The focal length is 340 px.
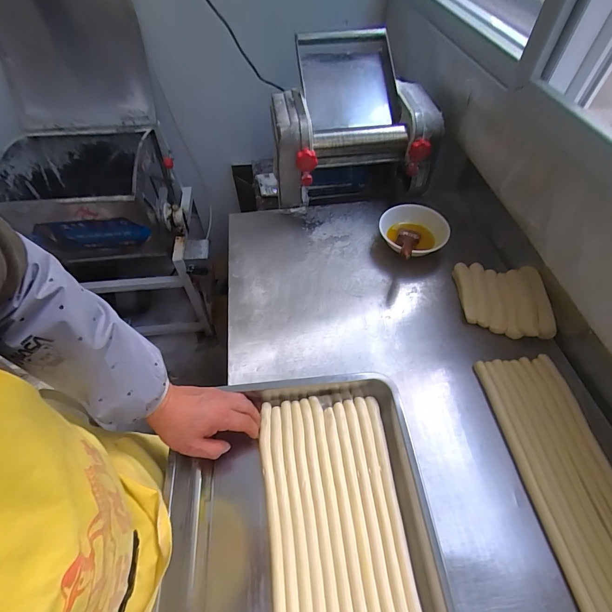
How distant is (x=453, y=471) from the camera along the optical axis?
1.635 feet

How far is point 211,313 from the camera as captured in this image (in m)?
1.230

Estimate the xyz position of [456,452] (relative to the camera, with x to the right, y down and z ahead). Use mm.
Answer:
(229, 222, 516)

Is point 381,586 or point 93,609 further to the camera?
point 381,586

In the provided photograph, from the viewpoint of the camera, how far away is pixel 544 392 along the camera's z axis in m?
0.572

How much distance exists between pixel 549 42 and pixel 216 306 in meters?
1.054

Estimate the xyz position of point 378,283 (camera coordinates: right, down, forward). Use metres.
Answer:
(0.154, -0.047, 0.722)

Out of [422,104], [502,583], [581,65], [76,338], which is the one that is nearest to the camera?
[76,338]

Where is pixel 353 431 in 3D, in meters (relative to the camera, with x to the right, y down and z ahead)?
(0.071, 0.190, 0.515)

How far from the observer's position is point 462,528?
0.454 meters

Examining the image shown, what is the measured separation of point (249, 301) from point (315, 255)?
0.625ft

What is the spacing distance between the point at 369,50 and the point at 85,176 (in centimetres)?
95.7

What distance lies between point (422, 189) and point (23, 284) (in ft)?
2.777

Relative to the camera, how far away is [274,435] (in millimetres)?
526

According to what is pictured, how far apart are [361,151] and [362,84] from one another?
0.732 ft

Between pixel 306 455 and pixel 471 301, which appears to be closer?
pixel 306 455

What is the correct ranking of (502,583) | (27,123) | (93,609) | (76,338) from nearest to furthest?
(93,609), (76,338), (502,583), (27,123)

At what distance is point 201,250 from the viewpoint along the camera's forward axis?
112.4cm

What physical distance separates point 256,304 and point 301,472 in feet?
1.063

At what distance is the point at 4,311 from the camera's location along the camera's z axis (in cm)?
32.0

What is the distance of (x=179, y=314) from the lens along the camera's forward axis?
149.9 cm

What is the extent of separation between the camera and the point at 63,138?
104.3cm
